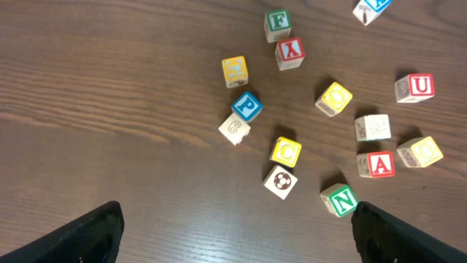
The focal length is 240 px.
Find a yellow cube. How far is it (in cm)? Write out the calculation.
Position in the image: (234, 64)
Edge pixels: (232, 58), (238, 85)
Span in pixels = √((238 - 232)² + (85 - 58)²) = 28 px
Physical span ≈ 3.6 cm
Depth = focal length × physical span / span in pixels = 240 × 3.6 / 28 = 30.9 cm
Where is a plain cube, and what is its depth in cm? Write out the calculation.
Position in the image: (234, 128)
Edge pixels: (226, 120), (243, 137)
Span in pixels = √((243 - 226)² + (137 - 120)²) = 24 px
Physical span ≈ 3.0 cm
Depth = focal length × physical span / span in pixels = 240 × 3.0 / 24 = 30.0 cm
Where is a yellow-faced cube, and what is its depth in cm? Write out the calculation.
Position in the image: (287, 148)
Edge pixels: (273, 147), (297, 156)
Span in pixels = √((297 - 273)² + (156 - 147)²) = 26 px
Physical span ≈ 3.1 cm
Depth = focal length × physical span / span in pixels = 240 × 3.1 / 26 = 28.6 cm
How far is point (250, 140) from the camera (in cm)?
32.7
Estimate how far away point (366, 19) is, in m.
0.339
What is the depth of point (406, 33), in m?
0.344
